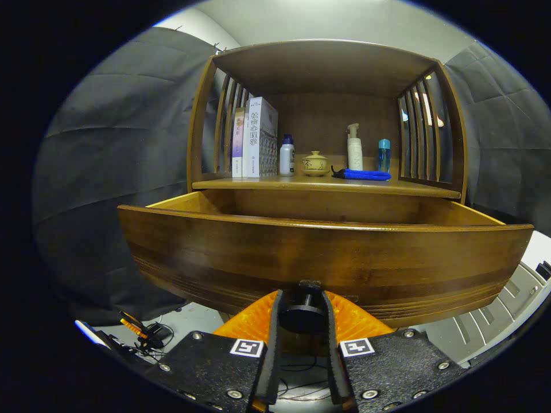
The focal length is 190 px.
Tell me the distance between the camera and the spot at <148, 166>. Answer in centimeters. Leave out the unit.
77.6
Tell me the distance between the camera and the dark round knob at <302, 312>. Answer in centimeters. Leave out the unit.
10.5
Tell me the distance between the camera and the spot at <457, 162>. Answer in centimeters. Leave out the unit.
21.4
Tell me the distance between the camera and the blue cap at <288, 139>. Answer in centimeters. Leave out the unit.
51.3
